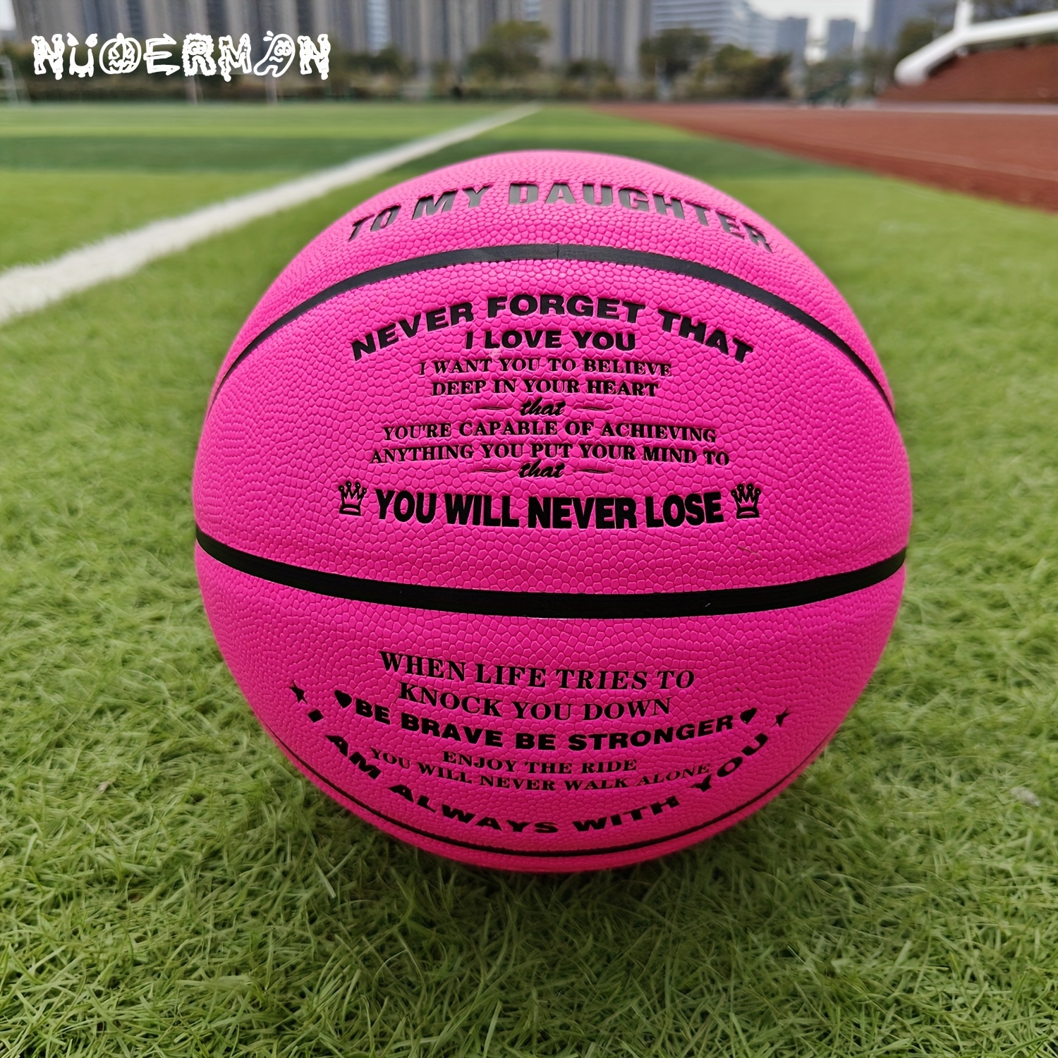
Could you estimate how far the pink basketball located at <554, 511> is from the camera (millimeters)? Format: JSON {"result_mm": 437}
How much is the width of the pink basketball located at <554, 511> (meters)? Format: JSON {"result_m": 0.238}
